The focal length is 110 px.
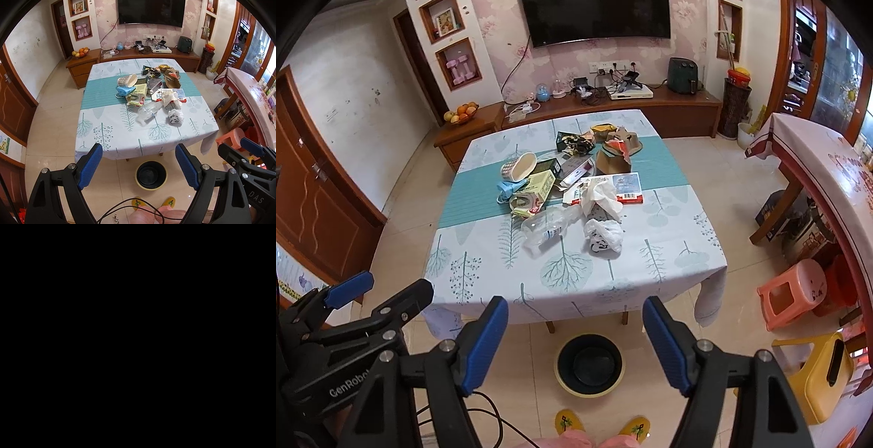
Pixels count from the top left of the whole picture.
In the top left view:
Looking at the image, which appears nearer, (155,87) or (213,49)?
(155,87)

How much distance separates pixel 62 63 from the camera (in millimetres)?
2248

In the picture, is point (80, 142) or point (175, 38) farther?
point (175, 38)

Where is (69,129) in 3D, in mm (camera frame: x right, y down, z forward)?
(-864, 157, 1146)

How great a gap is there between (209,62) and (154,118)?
2124mm

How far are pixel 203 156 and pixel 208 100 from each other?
36.78 inches

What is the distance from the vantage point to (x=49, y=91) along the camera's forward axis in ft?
5.178

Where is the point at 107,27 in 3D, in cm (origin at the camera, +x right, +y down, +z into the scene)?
(-47.6, -142.6, 119.9)

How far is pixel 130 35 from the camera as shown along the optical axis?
1.405m

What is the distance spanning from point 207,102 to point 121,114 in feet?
4.972

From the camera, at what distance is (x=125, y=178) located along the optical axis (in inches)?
34.51

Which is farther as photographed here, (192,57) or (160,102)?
(192,57)

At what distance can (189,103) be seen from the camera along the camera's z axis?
49.9cm

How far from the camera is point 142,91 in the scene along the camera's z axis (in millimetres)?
458

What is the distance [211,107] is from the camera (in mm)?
1349

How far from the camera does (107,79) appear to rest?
60.0 cm

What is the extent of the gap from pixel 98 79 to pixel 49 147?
3.839 ft

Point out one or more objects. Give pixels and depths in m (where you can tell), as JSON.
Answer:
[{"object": "cable", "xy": [120, 206]}, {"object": "clear plastic bottle", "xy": [148, 110]}, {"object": "table", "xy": [110, 131], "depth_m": 0.417}, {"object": "checked paper cup", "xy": [127, 80], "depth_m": 0.476}, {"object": "crumpled white bag", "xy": [175, 116], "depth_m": 0.406}, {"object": "blue face mask", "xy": [124, 91], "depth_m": 0.446}]
